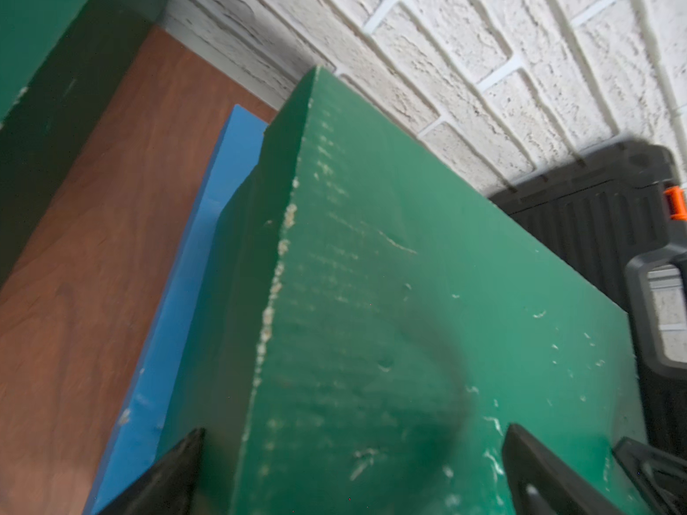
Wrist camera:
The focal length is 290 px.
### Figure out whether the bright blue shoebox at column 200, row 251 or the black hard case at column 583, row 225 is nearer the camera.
The bright blue shoebox, by the look of it.

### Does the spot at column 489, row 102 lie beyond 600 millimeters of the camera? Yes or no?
no

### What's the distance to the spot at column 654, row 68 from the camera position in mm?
Depth: 265 millimeters.

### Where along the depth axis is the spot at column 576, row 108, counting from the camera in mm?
Looks like 315 millimeters.

